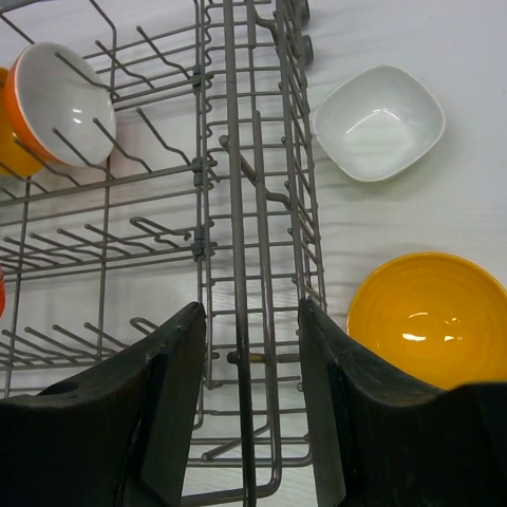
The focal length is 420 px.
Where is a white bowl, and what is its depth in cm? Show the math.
Location: (377, 124)
Endpoints: (344, 82), (411, 163)
Apparent size = √((411 − 344)² + (163 − 82)²) = 105 px
Actual size ≈ 9.9 cm
Depth = focal length × actual size / apparent size = 420 × 9.9 / 105 = 39.6 cm
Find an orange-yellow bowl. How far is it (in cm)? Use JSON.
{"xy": [429, 312], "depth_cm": 34.0}
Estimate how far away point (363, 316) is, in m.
0.347
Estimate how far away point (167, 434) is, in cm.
9.0
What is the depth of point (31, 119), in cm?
35.9
